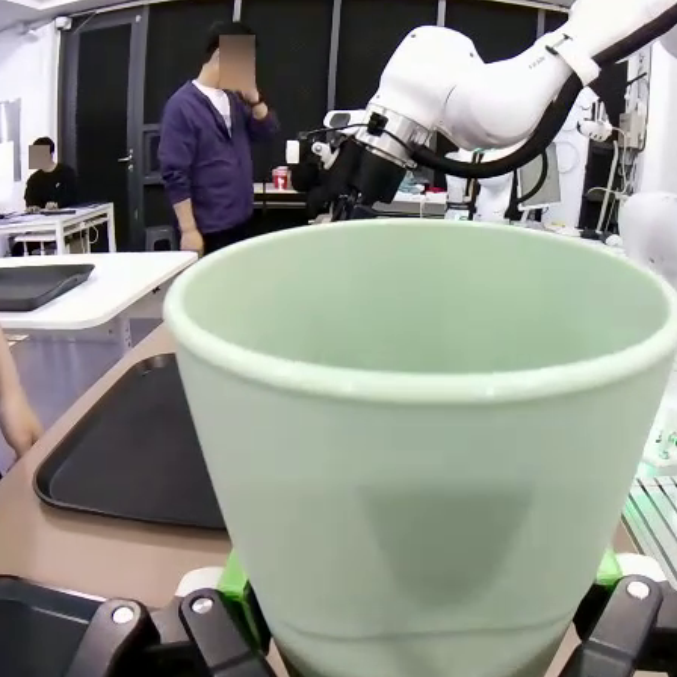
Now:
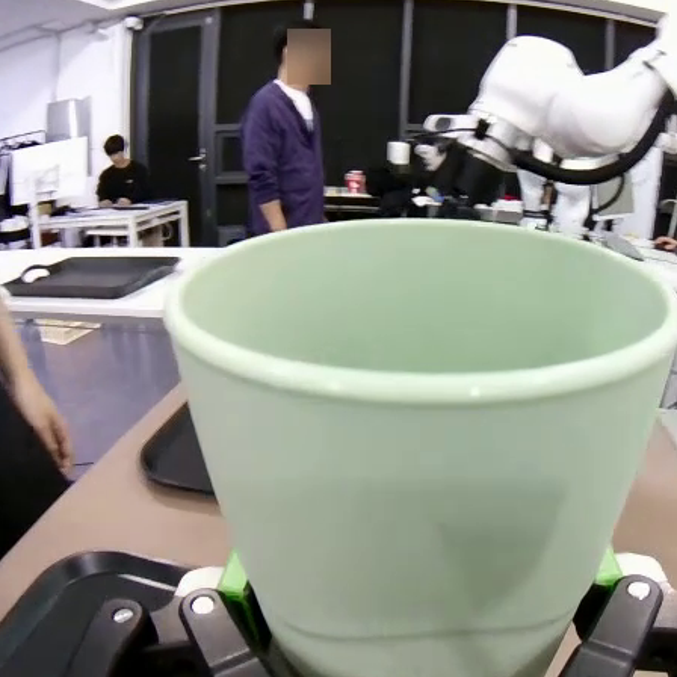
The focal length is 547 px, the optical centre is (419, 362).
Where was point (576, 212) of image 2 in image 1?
[498, 203]
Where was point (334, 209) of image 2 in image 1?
[260, 206]
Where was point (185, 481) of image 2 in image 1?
[77, 501]
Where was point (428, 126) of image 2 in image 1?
[326, 122]
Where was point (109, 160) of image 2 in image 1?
[37, 164]
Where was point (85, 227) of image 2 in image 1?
[14, 233]
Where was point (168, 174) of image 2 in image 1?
[96, 176]
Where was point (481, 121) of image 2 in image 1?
[374, 116]
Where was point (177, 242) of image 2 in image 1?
[105, 246]
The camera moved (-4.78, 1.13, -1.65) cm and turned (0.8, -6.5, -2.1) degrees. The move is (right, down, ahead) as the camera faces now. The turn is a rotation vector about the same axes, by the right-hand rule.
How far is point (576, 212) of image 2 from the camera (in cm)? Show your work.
In image 1: (498, 203)
Lens distortion: too large to triangulate
Depth by eye ≈ 180.1 cm
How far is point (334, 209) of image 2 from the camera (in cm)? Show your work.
In image 1: (260, 206)
Lens distortion: too large to triangulate
Depth by eye ≈ 402.3 cm
